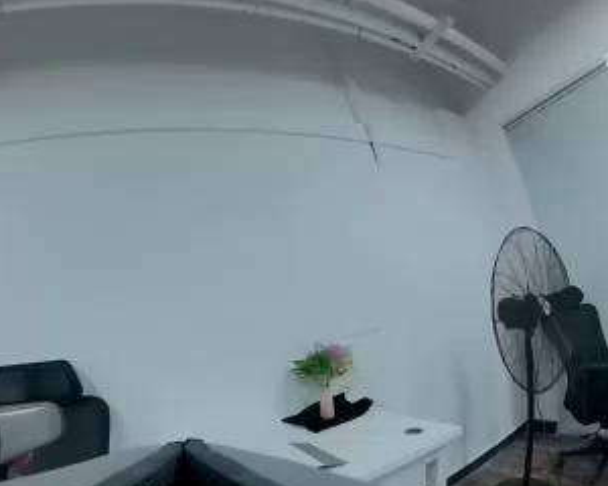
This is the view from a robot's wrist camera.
[request] How much distance lies between the point at (27, 205) and the point at (35, 148), point to point? Report lengths in centimetres.
[reply] 28.3 centimeters
[request] Is it the point at (373, 294) or the point at (88, 339) that's closer to the camera?
[reply] the point at (88, 339)
[request] Which is at a greater distance from the camera, the point at (165, 229) or the point at (86, 256)?
[reply] the point at (165, 229)
[request] What's the camera's distance to the point at (35, 148)? Report lengths in centimetres.
[reply] 97.9 centimeters
[request] what is distance of the point at (27, 205) to the camera
Report lengths in centimetres.
[reply] 90.2 centimeters
